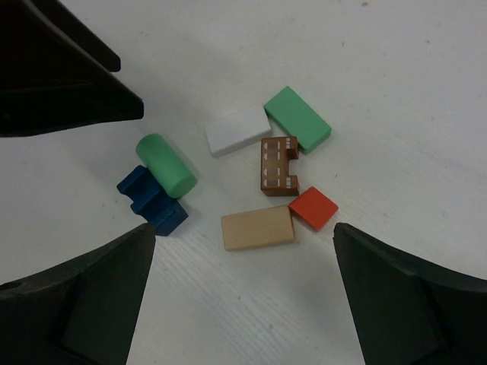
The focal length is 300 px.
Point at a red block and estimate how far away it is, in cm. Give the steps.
Pixel: (312, 205)
Edges: (299, 196), (328, 220)
Size in pixels = sqrt((328 - 299)**2 + (220 - 196)**2) = 38 px
Physical size ~ 2.9 cm
Depth = focal length * physical size / size in pixels = 300 * 2.9 / 38 = 22.9 cm
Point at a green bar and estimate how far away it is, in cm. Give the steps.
Pixel: (286, 108)
Edges: (275, 96), (320, 142)
Size in pixels = sqrt((320 - 275)**2 + (142 - 96)**2) = 64 px
Physical size ~ 5.7 cm
Depth = focal length * physical size / size in pixels = 300 * 5.7 / 64 = 26.7 cm
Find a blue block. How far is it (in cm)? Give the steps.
Pixel: (161, 211)
Edges: (127, 176), (175, 228)
Size in pixels = sqrt((175 - 127)**2 + (228 - 176)**2) = 71 px
Physical size ~ 6.2 cm
Depth = focal length * physical size / size in pixels = 300 * 6.2 / 71 = 26.2 cm
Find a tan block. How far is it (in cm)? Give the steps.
Pixel: (262, 227)
Edges: (223, 234), (292, 223)
Size in pixels = sqrt((292 - 223)**2 + (234 - 223)**2) = 70 px
Physical size ~ 5.9 cm
Depth = focal length * physical size / size in pixels = 300 * 5.9 / 70 = 25.3 cm
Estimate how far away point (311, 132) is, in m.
0.251
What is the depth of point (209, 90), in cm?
28.8
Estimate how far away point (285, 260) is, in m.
0.245
